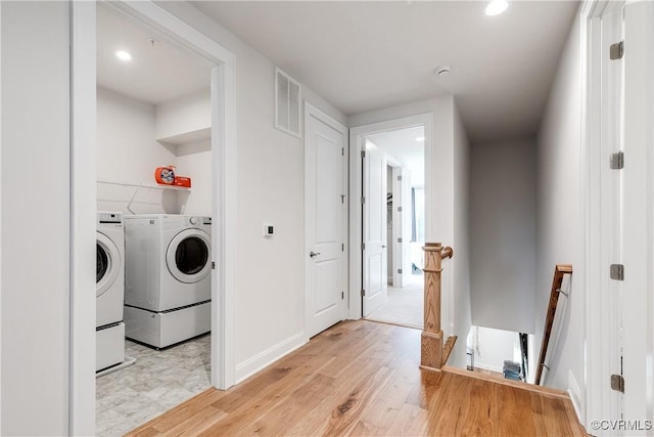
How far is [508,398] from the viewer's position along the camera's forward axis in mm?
1955

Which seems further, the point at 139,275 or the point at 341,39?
the point at 139,275

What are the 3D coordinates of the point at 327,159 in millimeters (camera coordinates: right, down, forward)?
(6, -642, 3371)

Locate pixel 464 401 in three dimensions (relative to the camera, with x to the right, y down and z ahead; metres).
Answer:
(0.85, 1.14, 1.93)

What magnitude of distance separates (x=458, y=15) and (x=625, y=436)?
2.47 m

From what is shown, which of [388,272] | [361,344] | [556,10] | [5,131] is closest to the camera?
[5,131]

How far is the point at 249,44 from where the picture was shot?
2.33 meters

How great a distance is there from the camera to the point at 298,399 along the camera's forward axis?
6.47 feet

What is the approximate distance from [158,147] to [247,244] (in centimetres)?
236

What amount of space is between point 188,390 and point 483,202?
4975mm

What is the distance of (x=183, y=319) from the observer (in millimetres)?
2969

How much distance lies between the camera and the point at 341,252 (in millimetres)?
3670

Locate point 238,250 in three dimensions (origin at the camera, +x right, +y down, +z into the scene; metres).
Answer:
(-0.63, 0.23, 2.21)

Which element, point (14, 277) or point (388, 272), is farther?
point (388, 272)

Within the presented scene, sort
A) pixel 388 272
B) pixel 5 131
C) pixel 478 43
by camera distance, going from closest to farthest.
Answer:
pixel 5 131 → pixel 478 43 → pixel 388 272

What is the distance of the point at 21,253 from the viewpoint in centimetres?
125

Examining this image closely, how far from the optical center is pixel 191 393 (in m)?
2.06

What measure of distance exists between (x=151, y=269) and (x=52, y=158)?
172cm

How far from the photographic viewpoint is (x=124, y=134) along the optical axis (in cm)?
349

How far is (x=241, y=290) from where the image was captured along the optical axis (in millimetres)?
2246

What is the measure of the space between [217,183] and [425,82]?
212 cm

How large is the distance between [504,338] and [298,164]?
6.55 meters

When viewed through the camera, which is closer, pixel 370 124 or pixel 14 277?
pixel 14 277
